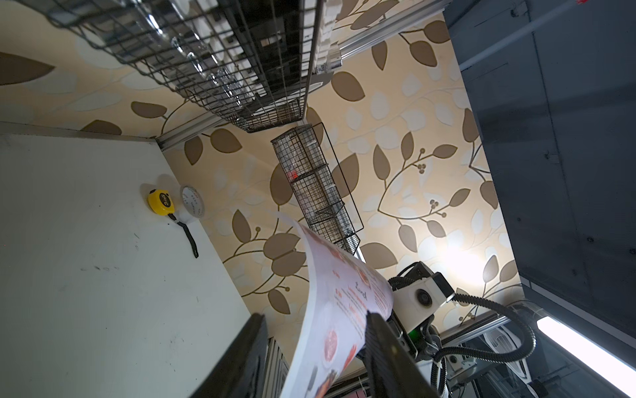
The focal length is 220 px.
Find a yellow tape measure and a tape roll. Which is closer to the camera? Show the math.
Yellow tape measure: pixel (160, 201), depth ≈ 51.5 cm
Tape roll: pixel (191, 201), depth ≈ 60.1 cm
Compare the depths: 51.5 < 60.1
Answer: yellow tape measure
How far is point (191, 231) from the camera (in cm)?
62.1
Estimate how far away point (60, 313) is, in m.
0.29
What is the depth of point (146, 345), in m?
0.38
